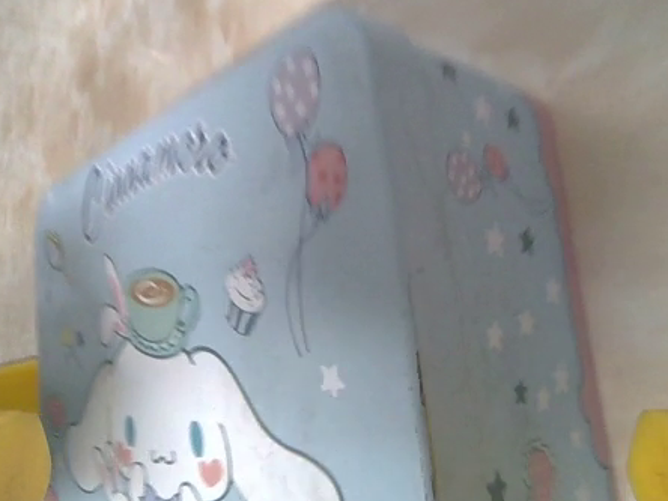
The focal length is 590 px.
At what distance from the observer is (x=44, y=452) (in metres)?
0.097

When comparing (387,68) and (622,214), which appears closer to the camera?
(387,68)

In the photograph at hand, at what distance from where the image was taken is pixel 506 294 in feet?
0.397

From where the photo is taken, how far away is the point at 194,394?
0.142m

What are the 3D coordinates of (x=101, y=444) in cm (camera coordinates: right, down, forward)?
(-6.9, 5.8, 17.9)

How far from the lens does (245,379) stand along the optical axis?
0.127 metres

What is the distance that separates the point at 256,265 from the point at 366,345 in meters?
0.033

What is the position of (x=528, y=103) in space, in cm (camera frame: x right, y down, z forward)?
(5.0, -3.8, 15.0)

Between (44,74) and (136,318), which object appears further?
(44,74)

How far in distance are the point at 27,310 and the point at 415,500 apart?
433 mm

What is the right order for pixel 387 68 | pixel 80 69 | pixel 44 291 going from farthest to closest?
pixel 80 69
pixel 44 291
pixel 387 68

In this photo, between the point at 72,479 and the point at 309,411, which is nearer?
the point at 309,411

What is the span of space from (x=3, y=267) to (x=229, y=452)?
1.467 ft

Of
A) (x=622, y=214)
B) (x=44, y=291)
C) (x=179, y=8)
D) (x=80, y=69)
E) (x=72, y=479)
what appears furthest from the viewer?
(x=80, y=69)

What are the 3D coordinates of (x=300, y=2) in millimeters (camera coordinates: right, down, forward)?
(-13, -99, 229)

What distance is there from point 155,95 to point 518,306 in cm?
24.9

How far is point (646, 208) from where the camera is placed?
0.459 ft

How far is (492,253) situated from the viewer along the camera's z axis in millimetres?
120

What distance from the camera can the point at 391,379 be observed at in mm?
99

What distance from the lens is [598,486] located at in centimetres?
13.8

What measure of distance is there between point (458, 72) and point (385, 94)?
30 millimetres

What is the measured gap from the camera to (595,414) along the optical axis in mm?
144
